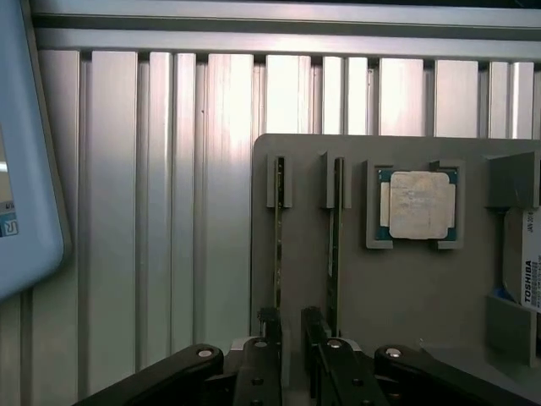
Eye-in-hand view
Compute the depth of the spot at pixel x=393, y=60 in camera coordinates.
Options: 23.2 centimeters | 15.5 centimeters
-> 23.2 centimeters
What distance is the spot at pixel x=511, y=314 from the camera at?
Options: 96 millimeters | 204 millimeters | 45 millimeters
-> 204 millimeters
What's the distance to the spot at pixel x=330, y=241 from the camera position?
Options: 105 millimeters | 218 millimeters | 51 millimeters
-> 218 millimeters
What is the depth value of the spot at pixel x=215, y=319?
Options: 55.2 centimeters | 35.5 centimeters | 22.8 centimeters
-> 22.8 centimeters
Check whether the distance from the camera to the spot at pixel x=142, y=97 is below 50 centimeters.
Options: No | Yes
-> Yes
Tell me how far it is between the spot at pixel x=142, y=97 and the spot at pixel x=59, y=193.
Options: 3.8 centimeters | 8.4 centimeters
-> 8.4 centimeters
